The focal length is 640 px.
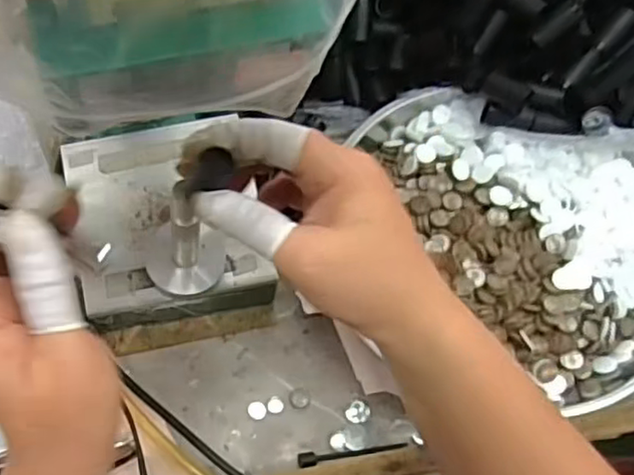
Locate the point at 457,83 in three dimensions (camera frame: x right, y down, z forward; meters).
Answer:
(0.087, -0.101, 0.487)

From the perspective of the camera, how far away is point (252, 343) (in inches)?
17.07

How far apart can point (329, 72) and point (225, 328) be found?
199 millimetres

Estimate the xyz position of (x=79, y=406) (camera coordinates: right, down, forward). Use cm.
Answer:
(-8.8, 6.3, 21.9)

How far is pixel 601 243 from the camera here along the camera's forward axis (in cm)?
46.3

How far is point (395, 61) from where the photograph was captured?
487mm

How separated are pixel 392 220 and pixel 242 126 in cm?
7.6

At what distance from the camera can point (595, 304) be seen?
1.490ft

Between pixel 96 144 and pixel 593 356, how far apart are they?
1.143 feet

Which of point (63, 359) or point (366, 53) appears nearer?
point (63, 359)

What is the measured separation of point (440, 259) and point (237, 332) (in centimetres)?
13.8

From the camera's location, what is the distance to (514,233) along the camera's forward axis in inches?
18.00

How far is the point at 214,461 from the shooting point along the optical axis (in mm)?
366

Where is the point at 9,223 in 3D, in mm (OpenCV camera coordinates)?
(-110, -5, 214)

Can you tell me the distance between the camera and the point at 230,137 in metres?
0.289

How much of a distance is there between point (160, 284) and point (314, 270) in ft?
0.464

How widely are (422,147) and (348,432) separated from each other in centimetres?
19.9

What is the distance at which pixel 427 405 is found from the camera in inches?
12.37

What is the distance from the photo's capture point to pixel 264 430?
41.0 cm
